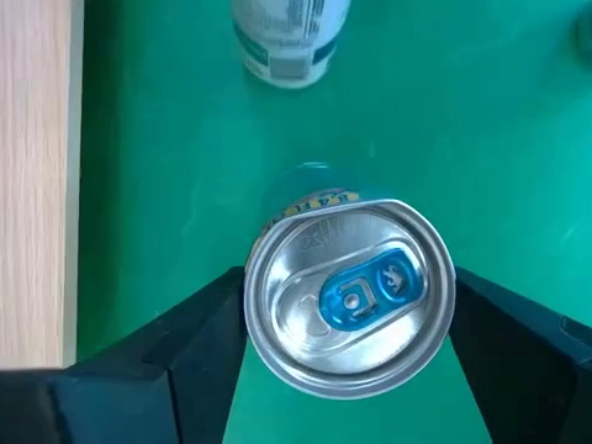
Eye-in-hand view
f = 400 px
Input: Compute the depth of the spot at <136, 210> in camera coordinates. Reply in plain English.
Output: The camera sees the spot at <136, 210> at a depth of 25 cm.
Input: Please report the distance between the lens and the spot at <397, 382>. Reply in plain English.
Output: The distance from the camera to the spot at <397, 382> comes out to 10 cm.
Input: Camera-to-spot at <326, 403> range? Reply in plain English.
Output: The depth at the spot at <326, 403> is 24 cm.
